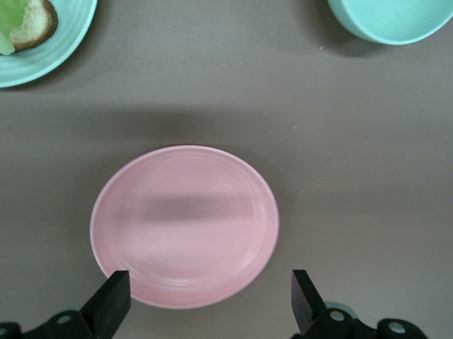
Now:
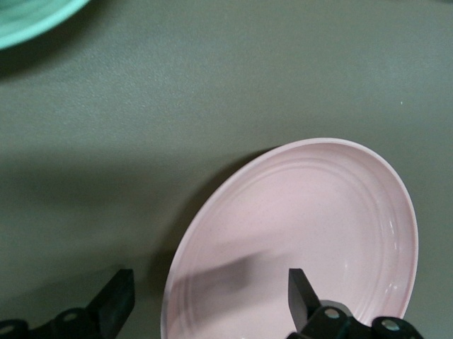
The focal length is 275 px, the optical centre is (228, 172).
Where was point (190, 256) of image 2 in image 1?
[116, 197]
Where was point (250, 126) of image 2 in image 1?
[166, 129]
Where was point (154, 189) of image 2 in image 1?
[101, 157]
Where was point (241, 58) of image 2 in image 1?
[162, 87]
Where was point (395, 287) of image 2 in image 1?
[260, 251]
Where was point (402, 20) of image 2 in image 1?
[301, 68]
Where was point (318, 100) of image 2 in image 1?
[219, 118]
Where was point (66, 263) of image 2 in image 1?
[51, 186]
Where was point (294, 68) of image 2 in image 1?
[202, 96]
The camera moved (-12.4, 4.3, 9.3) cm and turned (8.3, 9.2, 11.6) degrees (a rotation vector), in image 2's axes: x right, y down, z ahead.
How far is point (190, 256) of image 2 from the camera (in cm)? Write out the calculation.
Same point in image 1: (116, 197)
Lens distortion: small
With the camera's turn undone = (116, 197) rotated by (-8.3, -9.2, -11.6) degrees = (69, 271)
Disparity in x = 69 - 190 = -121 px
Pixels from centre = 69 - 228 = -159 px
Depth = (focal length * move right - pixels from centre * move ahead) / disparity = (275 * (-12.4) - (-159) * 9.3) / (-121) = (-3410 - (-1478.7)) / (-121) = -1931.3 / (-121) = 16.0 cm
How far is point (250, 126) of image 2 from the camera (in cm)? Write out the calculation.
Same point in image 1: (166, 129)
Lens distortion: small
With the camera's turn undone = (166, 129) rotated by (-8.3, -9.2, -11.6) degrees = (115, 186)
Disparity in x = 115 - 250 = -135 px
Pixels from centre = 115 - 228 = -113 px
Depth = (focal length * move right - pixels from centre * move ahead) / disparity = (275 * (-12.4) - (-113) * 9.3) / (-135) = (-3410 - (-1050.9)) / (-135) = -2359.1 / (-135) = 17.5 cm
